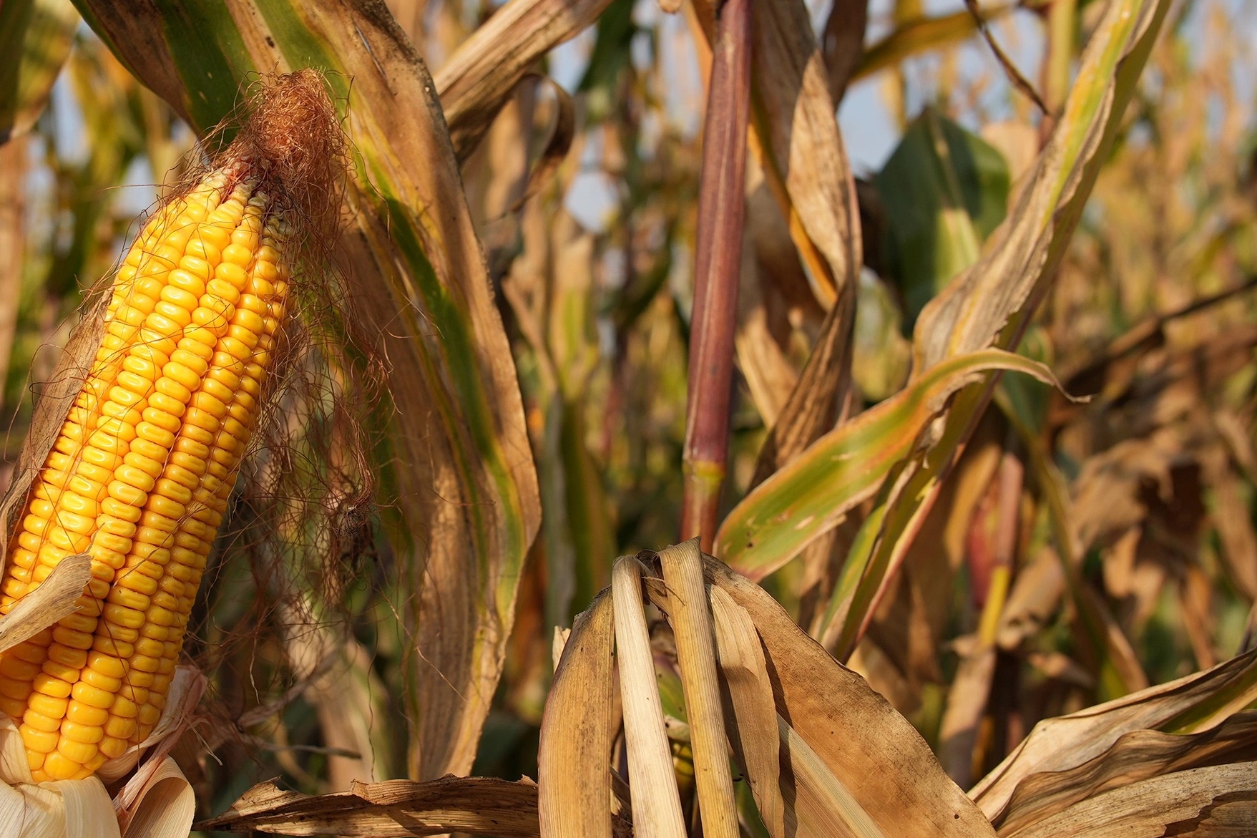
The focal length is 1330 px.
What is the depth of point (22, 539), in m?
0.368
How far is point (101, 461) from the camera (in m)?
0.363
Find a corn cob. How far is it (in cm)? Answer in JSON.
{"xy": [147, 473], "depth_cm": 36.3}
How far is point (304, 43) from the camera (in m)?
0.429
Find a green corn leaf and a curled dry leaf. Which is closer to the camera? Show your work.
Green corn leaf: pixel (845, 467), depth ≈ 45.5 cm
Curled dry leaf: pixel (853, 778), depth ≈ 35.6 cm
Depths: 35.6 < 45.5
Closer to the camera: curled dry leaf
